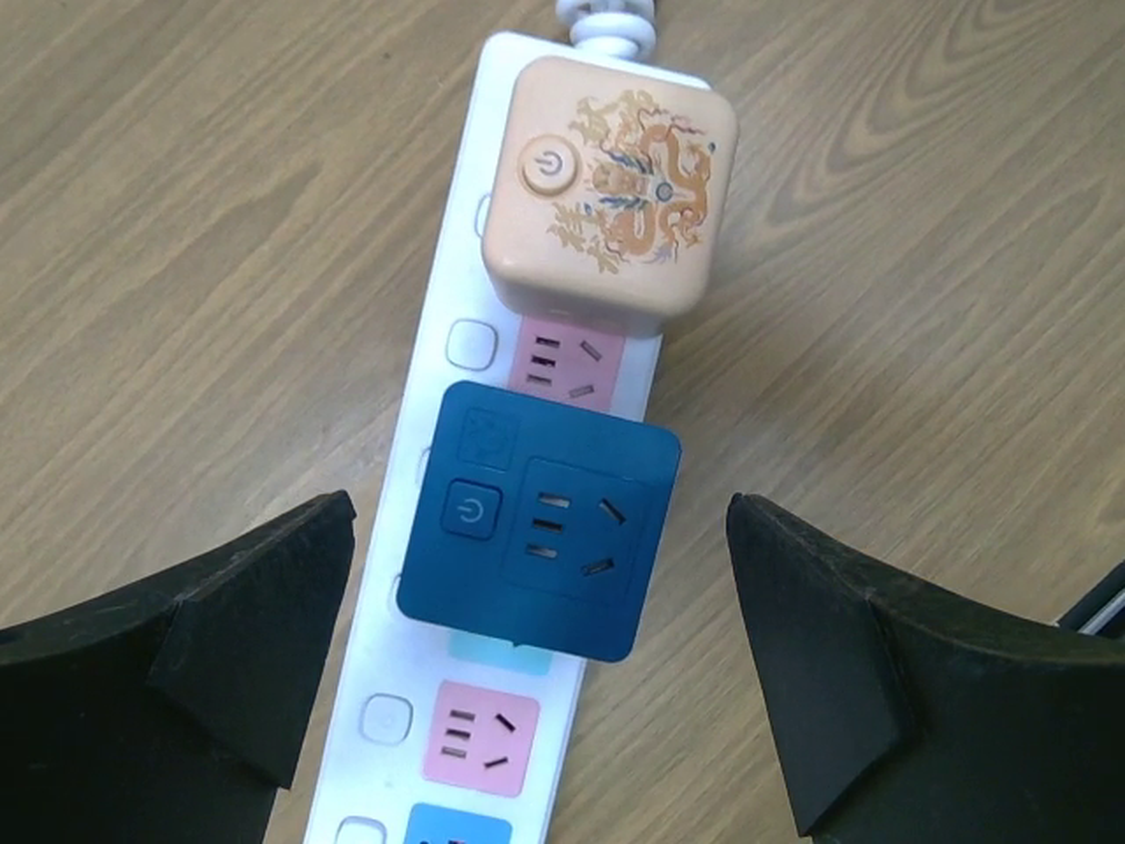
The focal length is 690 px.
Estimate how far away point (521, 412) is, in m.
0.163
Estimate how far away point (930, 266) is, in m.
0.256
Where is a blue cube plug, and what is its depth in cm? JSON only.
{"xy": [545, 496], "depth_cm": 16.6}
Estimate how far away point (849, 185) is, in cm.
25.4
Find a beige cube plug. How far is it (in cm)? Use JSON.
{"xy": [616, 157], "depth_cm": 16.3}
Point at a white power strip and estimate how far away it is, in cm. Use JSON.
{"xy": [373, 783], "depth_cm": 22.3}
